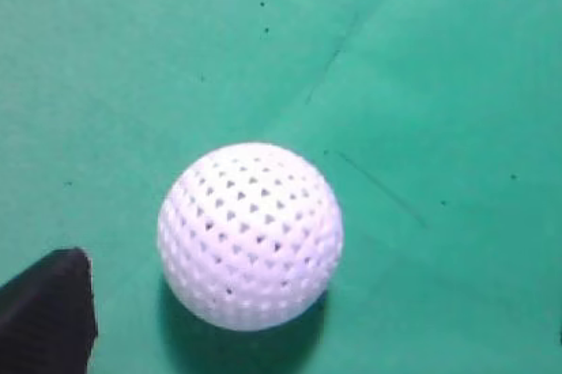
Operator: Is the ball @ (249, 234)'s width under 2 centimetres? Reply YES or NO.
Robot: NO
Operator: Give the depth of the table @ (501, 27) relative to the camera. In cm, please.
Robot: 18.4 centimetres
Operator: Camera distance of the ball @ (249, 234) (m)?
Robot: 0.123 metres
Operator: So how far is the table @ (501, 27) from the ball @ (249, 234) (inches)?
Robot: 3.9 inches
